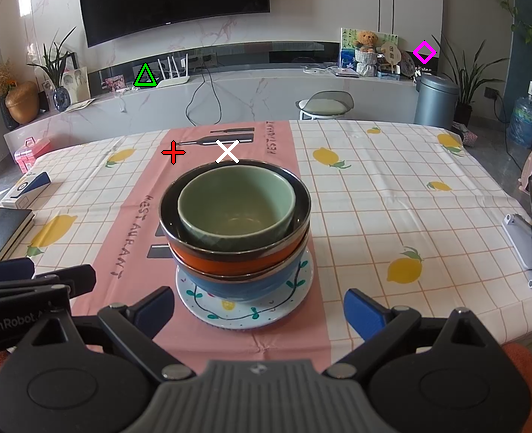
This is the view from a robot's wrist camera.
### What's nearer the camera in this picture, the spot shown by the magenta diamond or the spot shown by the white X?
spot shown by the white X

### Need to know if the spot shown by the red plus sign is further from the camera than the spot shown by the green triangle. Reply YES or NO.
NO.

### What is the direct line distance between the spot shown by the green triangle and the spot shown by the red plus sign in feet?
4.7

